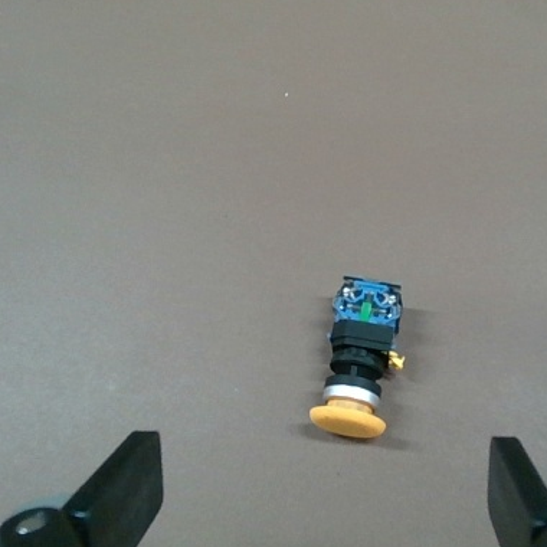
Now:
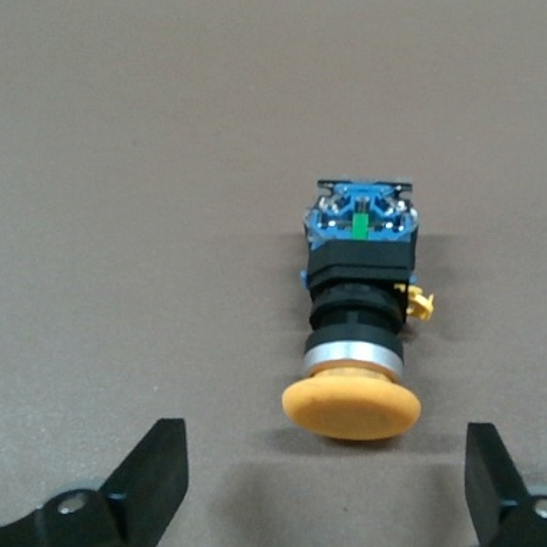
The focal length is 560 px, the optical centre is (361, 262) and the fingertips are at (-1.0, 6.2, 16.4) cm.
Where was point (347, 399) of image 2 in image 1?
[344, 419]
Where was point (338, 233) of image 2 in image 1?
[352, 315]
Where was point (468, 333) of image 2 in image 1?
[425, 378]
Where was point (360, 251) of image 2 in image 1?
[363, 329]
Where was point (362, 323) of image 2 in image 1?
[358, 375]
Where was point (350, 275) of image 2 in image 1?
[355, 344]
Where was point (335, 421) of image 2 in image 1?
[337, 427]
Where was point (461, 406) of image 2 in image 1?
[414, 423]
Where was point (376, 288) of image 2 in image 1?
[370, 353]
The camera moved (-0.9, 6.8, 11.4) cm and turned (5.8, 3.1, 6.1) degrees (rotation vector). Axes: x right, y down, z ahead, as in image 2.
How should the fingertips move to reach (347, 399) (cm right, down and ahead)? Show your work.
Match in image 1: (344, 419)
Lens distortion: small
Without the rotation = (344, 419) rotated by (-5.8, -3.1, -6.1) degrees = (333, 485)
Disparity in y = 485 - 399 = 86 px
Pixels from centre = 485 - 262 = 223 px
Depth = (focal length * move down - pixels from centre * move ahead) / disparity = (560 * 6.8 - 223 * 11.4) / 86 = (3808 - 2542.2) / 86 = 1265.8 / 86 = 14.7 cm
Right of the camera = (x - centre x) * depth / focal length = (347 - 361) * 14.7 / 560 = -0.4 cm
Down from the camera = (y - centre y) * depth / focal length = (399 - 262) * 14.7 / 560 = 3.6 cm
Offset = (right, down, depth) - fingertips = (-0.4, 3.6, 14.7) - (-1.0, 6.2, 16.4) = (0.6, -2.6, -1.7) cm
Between the fingers? no
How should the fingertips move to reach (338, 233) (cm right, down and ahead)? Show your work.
Match in image 1: (352, 315)
Lens distortion: small
Without the rotation = (352, 315) rotated by (-5.8, -3.1, -6.1) degrees = (330, 375)
Disparity in y = 375 - 233 = 142 px
Pixels from centre = 375 - 262 = 113 px
Depth = (focal length * move down - pixels from centre * move ahead) / disparity = (560 * 6.8 - 113 * 11.4) / 142 = (3808 - 1288.2) / 142 = 2519.8 / 142 = 17.7 cm
Right of the camera = (x - centre x) * depth / focal length = (338 - 361) * 17.7 / 560 = -0.7 cm
Down from the camera = (y - centre y) * depth / focal length = (233 - 262) * 17.7 / 560 = -0.9 cm
Offset = (right, down, depth) - fingertips = (-0.7, -0.9, 17.7) - (-1.0, 6.2, 16.4) = (0.3, -7.1, 1.3) cm
Between the fingers? no
